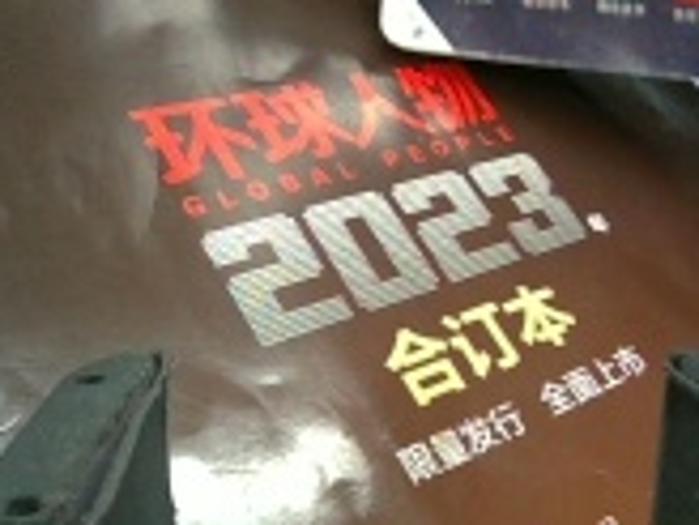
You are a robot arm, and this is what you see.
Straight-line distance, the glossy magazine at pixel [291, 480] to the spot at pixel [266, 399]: 0.014 metres.
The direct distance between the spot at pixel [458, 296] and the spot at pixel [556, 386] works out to 0.024 metres.
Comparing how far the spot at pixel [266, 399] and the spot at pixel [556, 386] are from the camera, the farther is the spot at pixel [556, 386].
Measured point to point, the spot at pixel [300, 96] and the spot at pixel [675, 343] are 0.087 metres apart.
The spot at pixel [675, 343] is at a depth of 0.181 metres.
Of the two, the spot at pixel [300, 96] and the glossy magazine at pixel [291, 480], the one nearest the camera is the glossy magazine at pixel [291, 480].
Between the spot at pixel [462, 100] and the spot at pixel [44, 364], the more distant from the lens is the spot at pixel [462, 100].
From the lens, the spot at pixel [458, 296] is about 0.167 metres away.
